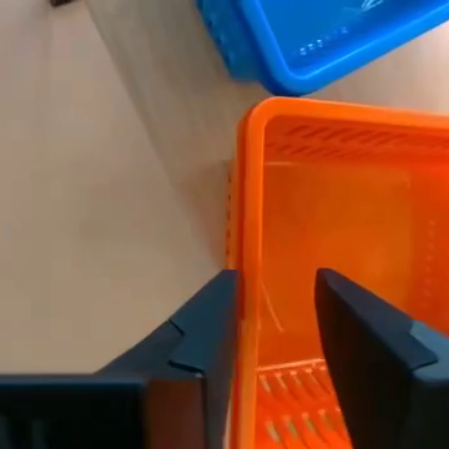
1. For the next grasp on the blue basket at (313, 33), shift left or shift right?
Right
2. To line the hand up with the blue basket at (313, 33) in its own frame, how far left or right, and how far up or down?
Right 3.6 centimetres, up 8.3 centimetres
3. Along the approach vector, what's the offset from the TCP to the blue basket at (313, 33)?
22.9 centimetres
